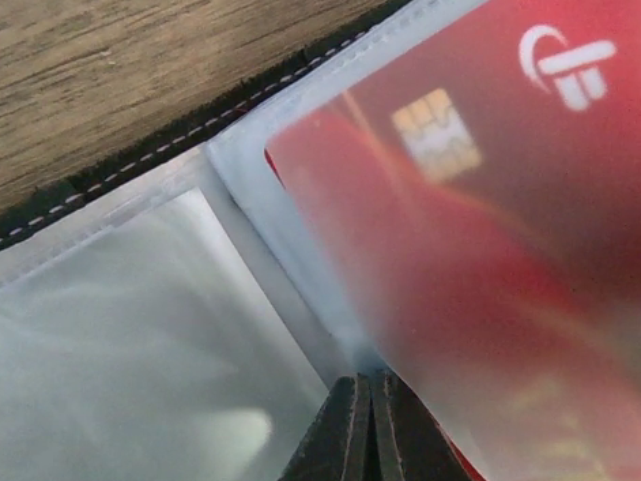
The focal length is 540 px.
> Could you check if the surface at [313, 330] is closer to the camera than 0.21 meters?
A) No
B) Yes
B
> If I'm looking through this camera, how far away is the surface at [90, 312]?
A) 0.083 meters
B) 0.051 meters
A
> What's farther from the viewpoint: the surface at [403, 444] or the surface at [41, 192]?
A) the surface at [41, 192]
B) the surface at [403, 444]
A
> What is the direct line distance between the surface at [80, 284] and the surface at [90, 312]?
0.004 meters
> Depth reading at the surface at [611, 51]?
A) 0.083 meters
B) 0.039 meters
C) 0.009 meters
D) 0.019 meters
A
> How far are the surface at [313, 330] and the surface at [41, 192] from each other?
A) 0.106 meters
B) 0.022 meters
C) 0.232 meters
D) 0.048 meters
D
